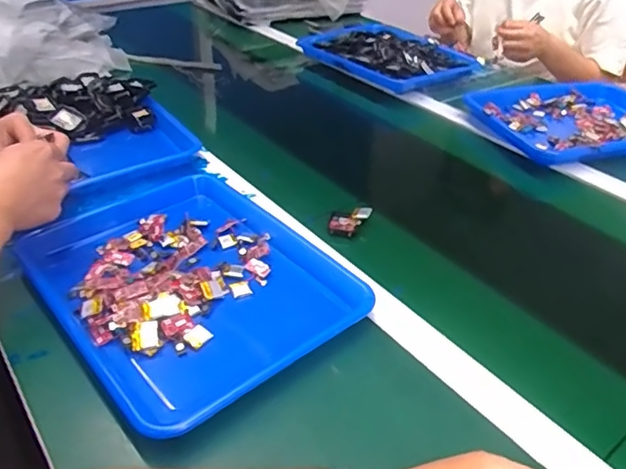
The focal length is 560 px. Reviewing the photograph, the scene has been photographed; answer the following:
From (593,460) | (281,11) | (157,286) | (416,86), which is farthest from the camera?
(281,11)

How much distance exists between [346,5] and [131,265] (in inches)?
39.91

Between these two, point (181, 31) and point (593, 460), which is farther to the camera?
point (181, 31)

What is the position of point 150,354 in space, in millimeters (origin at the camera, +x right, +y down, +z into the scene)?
(-146, 108, 512)

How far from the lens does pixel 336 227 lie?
66.3cm

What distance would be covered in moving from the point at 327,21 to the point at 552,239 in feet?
2.657

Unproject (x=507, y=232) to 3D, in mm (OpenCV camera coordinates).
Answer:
(529, -5, 1502)

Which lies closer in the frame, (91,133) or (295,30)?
(91,133)

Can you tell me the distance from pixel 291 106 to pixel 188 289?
1019 millimetres

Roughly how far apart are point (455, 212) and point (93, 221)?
1070 millimetres

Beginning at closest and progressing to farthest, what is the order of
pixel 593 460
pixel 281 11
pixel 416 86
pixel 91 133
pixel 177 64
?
pixel 593 460 < pixel 91 133 < pixel 416 86 < pixel 177 64 < pixel 281 11

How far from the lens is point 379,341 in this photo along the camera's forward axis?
1.720 ft

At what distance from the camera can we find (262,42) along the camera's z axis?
52.75 inches

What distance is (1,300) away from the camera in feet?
1.947

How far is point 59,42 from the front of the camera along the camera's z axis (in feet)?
3.205

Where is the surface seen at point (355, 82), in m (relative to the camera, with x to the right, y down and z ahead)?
(0.083, -0.295, 1.082)

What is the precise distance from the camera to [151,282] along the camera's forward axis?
0.560 metres

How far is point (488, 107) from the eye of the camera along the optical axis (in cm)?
86.7

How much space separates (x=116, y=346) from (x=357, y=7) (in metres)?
1.152

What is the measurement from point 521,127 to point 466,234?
700 millimetres

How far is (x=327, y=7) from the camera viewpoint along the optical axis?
4.424 ft

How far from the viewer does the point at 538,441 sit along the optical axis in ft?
1.468
